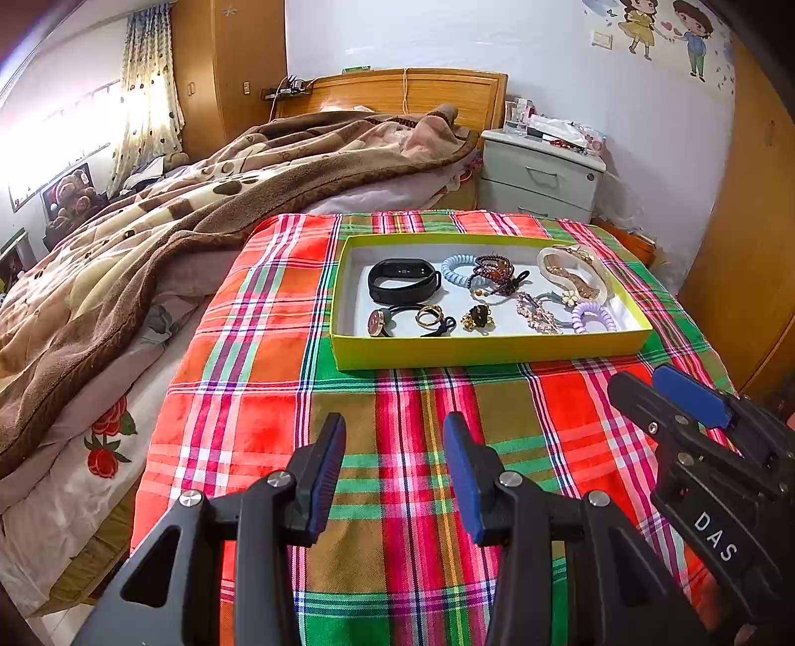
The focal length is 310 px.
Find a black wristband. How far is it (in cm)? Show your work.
Location: (396, 268)
Edge pixels: (368, 282), (440, 282)
Apparent size = 440 - 368 = 72 px
Actual size: about 6.8 cm
Depth = focal length * actual size / apparent size = 310 * 6.8 / 72 = 29.3 cm
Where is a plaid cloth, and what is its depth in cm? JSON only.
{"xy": [396, 570], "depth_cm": 12.4}
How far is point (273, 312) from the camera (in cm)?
25.8
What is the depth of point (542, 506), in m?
0.064
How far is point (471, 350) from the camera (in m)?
0.202
